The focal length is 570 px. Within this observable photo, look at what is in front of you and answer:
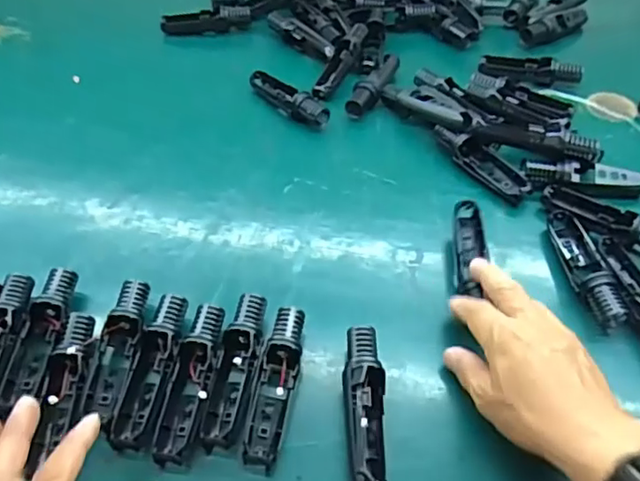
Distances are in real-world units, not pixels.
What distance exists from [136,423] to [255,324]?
112 mm

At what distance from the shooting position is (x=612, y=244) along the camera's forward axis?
0.52 m

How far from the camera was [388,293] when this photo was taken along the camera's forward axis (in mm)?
503

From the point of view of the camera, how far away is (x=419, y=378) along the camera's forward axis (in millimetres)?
450

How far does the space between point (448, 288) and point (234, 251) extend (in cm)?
19.7

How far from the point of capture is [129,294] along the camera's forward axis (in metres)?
0.47

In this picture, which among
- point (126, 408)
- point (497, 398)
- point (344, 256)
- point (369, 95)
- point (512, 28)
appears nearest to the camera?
point (497, 398)

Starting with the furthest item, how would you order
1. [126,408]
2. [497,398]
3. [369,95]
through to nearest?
[369,95], [126,408], [497,398]

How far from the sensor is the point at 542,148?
22.56 inches

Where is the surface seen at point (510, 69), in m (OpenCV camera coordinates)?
(0.234, -0.210, 0.706)

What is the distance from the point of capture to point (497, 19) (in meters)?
0.80

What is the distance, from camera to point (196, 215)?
56.7cm

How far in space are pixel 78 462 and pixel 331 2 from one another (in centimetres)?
67.5

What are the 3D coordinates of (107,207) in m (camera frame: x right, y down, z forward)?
(-0.211, -0.033, 0.570)

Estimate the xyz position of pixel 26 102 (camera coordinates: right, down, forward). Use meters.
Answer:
(-0.347, -0.164, 0.679)

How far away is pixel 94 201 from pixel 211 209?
0.390ft

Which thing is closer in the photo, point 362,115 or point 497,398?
point 497,398

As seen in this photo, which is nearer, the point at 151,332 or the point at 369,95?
the point at 151,332

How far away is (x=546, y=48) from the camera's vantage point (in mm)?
780

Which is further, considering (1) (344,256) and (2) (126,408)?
(1) (344,256)

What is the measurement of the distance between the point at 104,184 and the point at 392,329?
1.100ft

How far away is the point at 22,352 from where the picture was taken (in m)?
0.45

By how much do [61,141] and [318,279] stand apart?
351 mm
